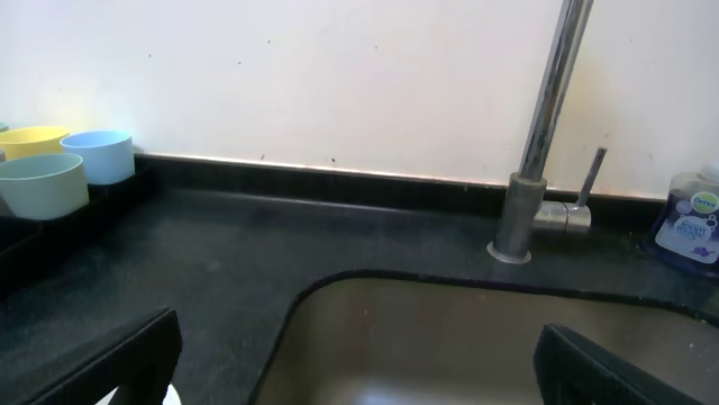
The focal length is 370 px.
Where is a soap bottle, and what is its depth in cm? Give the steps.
Location: (682, 237)
Endpoints: (680, 173), (680, 268)
Size in pixels = 268 − 173 = 95 px
Real size ≈ 10.7 cm
Distance from the camera = focal length × real size ÷ size in pixels = 370 × 10.7 ÷ 95 = 41.7 cm
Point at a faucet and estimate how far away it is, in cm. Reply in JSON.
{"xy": [530, 214], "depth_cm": 37.9}
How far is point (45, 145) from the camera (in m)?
0.449
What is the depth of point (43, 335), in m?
0.291
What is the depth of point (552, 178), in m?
0.479
